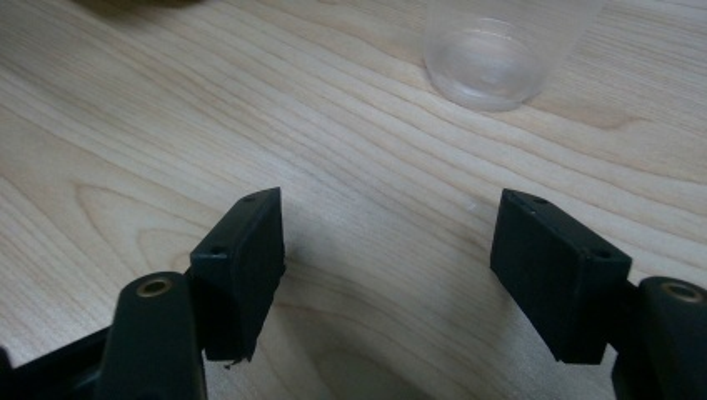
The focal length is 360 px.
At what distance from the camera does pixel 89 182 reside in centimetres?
12.1

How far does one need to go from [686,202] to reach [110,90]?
20.9 cm

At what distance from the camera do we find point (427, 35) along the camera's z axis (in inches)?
5.47

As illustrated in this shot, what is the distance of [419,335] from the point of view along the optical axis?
0.10 m

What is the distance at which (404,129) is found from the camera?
0.13m

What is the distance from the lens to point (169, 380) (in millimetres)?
44

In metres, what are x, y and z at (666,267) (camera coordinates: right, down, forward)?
(0.091, 0.020, 0.105)

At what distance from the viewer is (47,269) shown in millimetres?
105

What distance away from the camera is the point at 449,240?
11.0 cm

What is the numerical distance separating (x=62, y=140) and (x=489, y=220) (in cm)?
15.1

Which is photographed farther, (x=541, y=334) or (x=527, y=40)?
(x=527, y=40)

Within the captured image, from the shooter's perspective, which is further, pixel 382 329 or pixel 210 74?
pixel 210 74

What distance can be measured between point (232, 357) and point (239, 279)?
0.01m

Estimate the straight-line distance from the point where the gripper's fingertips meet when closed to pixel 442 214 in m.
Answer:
0.02

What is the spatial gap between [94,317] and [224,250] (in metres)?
0.06

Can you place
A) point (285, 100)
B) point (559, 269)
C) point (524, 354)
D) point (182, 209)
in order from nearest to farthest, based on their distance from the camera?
point (559, 269) < point (524, 354) < point (182, 209) < point (285, 100)

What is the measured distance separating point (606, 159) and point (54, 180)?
0.19 metres

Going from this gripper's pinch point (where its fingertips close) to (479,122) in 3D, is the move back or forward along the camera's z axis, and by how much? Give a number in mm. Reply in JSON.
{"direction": "forward", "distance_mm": 20}

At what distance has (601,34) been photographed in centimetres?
15.8

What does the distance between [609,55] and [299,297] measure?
159 mm

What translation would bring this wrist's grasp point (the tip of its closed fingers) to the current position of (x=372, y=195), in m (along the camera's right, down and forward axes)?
(-0.002, -0.008, 0.005)

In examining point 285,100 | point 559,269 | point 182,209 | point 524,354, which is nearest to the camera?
point 559,269

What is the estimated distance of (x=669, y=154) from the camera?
125mm

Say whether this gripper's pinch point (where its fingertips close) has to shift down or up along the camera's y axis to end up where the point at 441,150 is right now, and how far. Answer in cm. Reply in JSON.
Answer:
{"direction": "up", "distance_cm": 2.4}

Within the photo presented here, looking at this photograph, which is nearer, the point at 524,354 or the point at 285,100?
the point at 524,354

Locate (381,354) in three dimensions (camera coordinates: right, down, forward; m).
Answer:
(0.007, 0.040, 0.094)

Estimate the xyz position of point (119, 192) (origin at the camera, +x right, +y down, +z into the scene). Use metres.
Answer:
(-0.077, -0.002, 0.118)
